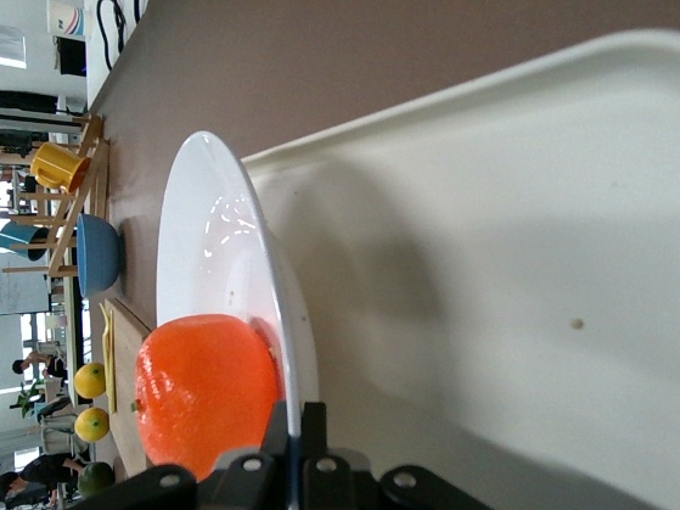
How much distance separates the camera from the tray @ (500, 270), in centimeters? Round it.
The depth is 14 centimeters.

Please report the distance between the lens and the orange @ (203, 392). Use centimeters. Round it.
Roughly 19 centimeters.

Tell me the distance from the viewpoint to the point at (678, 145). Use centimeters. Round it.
10 centimeters.

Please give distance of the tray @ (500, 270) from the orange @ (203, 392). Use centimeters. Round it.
About 12 centimeters, straight-line.

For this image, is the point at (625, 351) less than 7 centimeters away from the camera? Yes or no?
no

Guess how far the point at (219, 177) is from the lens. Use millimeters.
Somewhere near 242 millimeters.

